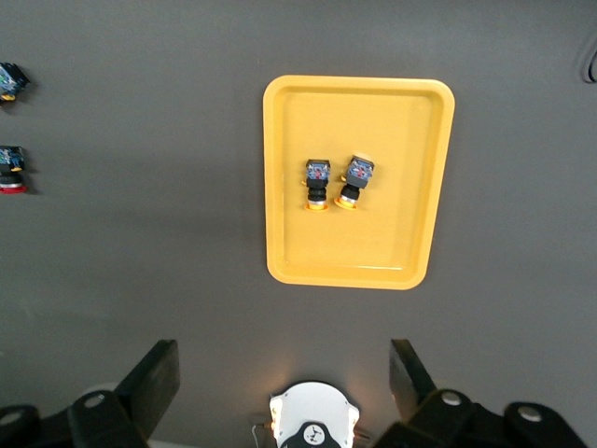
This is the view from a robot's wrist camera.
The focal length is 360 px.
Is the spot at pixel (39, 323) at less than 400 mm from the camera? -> nope
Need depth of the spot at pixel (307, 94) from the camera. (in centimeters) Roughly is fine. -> ~53 cm
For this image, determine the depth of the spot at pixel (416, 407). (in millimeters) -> ~112 mm
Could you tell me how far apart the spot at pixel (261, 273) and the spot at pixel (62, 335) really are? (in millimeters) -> ~462 mm
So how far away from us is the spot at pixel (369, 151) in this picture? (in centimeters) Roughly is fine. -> ~55 cm
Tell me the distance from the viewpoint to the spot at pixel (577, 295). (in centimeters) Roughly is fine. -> ~62 cm
